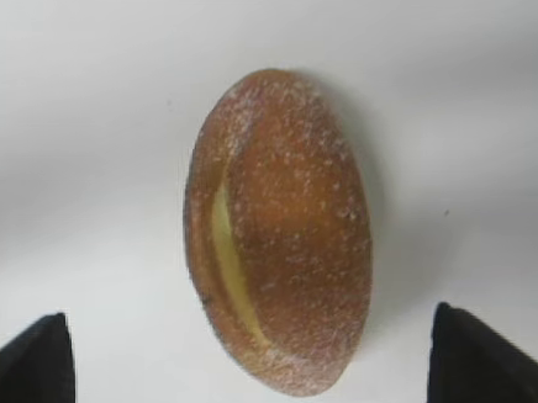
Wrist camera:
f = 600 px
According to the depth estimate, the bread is 0.191 m from the camera.
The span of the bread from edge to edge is 0.062 m.
